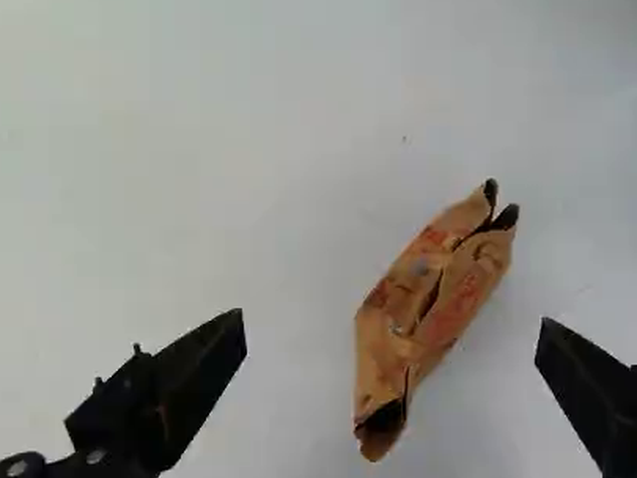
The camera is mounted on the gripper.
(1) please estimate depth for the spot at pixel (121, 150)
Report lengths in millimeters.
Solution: About 934 millimeters.
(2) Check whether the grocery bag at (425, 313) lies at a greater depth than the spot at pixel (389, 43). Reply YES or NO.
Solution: NO.
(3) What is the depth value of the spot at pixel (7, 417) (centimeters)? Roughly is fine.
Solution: About 92 centimeters.
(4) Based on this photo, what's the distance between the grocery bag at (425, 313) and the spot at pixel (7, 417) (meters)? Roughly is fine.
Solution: About 0.96 meters.
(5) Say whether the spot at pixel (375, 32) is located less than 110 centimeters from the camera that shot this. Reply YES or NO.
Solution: YES.
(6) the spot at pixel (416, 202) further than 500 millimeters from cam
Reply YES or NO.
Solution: YES.
